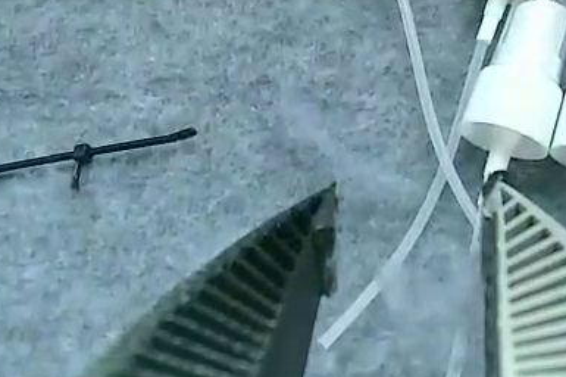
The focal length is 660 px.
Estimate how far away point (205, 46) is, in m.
0.20
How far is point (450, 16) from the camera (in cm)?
19.2
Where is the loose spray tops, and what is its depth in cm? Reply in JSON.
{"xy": [532, 74], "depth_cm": 16.5}
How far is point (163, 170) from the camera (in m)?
0.19
